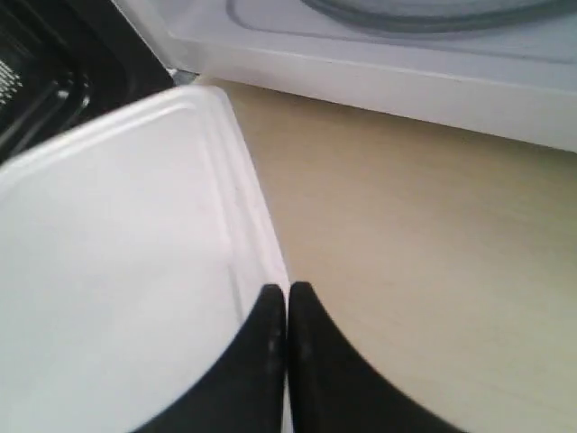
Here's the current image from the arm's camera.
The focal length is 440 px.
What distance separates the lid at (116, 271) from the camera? I'd say 223 mm.
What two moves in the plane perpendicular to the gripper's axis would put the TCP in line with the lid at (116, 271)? Shift 83 mm to the left and 41 mm down.
